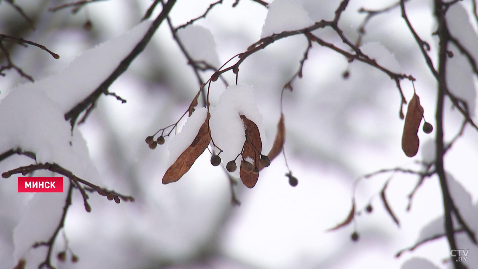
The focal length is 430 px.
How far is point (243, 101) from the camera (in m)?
0.356
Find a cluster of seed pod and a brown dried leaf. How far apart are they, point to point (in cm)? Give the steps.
Cluster of seed pod: pixel (243, 162), depth ≈ 32.9 cm
Brown dried leaf: pixel (250, 151), depth ≈ 34.2 cm
Offset across the image ≈ 1.0 cm
Depth offset = 34.2 - 32.9 = 1.3 cm
Distance = sqrt(offset across the image^2 + depth offset^2) = sqrt(1.0^2 + 1.3^2) = 1.6 cm
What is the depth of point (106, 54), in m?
0.500
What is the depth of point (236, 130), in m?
0.350
